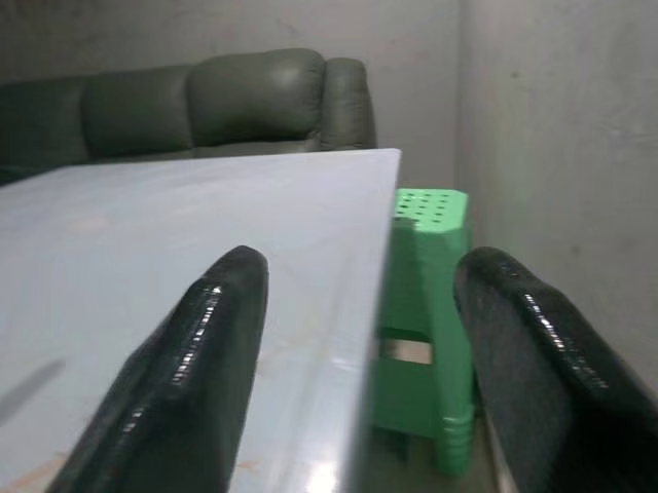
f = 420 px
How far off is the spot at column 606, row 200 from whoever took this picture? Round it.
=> Its depth is about 16in.
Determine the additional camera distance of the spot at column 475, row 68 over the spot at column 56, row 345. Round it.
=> The spot at column 475, row 68 sits 33in further back.
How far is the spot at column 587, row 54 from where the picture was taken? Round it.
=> 18in from the camera.
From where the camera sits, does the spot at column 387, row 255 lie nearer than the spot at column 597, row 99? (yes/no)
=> Yes
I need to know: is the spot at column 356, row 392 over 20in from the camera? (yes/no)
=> No
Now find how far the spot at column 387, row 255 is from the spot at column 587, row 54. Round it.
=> They're about 13in apart.
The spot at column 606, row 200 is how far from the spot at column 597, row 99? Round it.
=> Looks like 4in.
